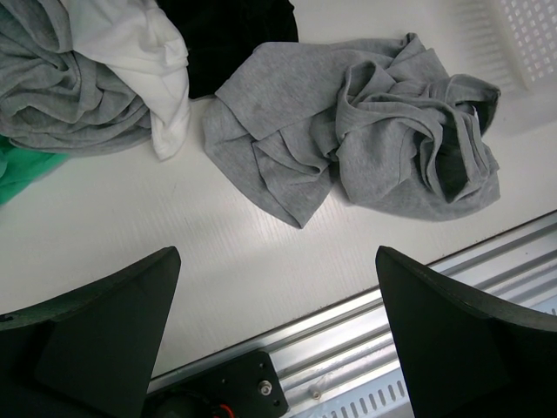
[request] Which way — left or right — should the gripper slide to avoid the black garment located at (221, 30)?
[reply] right
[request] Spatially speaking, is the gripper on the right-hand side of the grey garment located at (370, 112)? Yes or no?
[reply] no
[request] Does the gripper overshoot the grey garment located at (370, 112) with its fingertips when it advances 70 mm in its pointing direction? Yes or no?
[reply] no
